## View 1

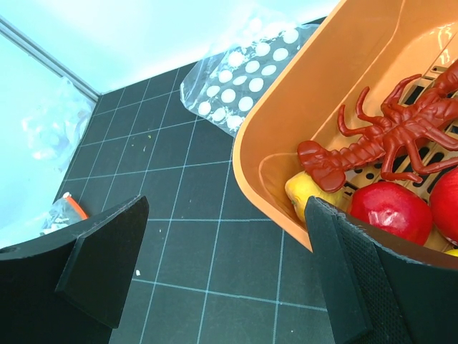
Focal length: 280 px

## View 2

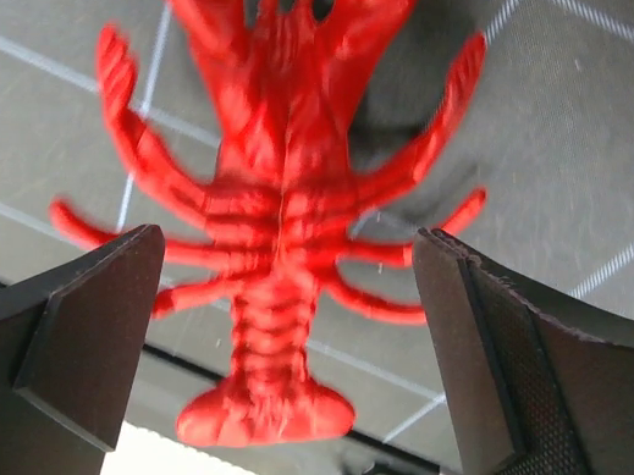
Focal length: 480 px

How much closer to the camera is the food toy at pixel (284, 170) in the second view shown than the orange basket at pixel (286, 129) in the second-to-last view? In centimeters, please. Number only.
16.0
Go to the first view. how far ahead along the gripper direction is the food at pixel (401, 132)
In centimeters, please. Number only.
14.4
